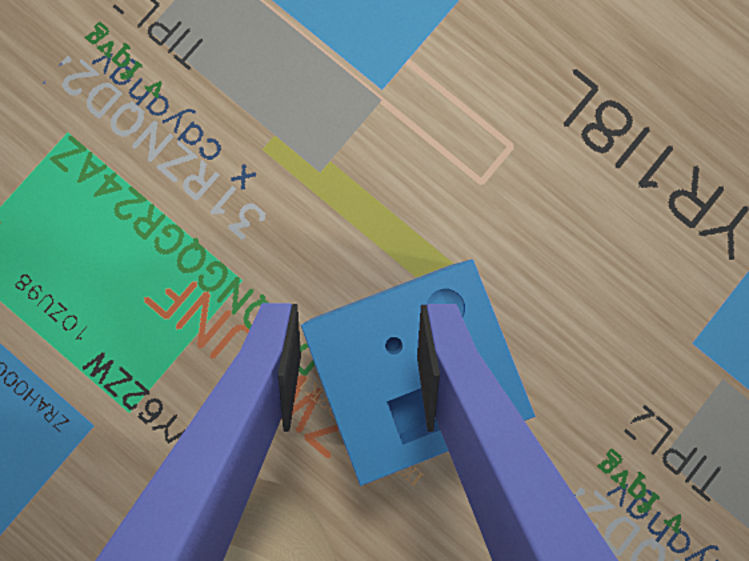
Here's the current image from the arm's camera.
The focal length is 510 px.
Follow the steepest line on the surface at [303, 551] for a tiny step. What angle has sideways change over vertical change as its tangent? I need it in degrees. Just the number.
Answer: 2
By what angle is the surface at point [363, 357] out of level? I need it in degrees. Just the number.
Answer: 0
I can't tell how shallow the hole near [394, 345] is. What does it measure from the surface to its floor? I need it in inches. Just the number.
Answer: 0.3
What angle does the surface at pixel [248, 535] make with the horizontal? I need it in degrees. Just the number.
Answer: 90
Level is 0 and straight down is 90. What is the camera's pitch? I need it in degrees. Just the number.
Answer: 88
